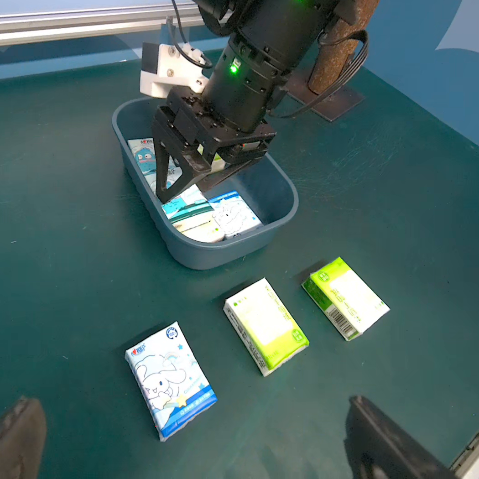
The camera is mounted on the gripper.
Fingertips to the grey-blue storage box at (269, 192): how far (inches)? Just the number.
12.6
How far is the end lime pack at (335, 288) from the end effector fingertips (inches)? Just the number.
10.7
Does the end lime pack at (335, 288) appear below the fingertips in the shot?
no
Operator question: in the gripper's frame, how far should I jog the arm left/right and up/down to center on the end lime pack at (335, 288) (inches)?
5.9 right; 4.4 down
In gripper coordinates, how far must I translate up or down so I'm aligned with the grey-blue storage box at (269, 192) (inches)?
2.1 down
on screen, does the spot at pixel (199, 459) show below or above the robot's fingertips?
below
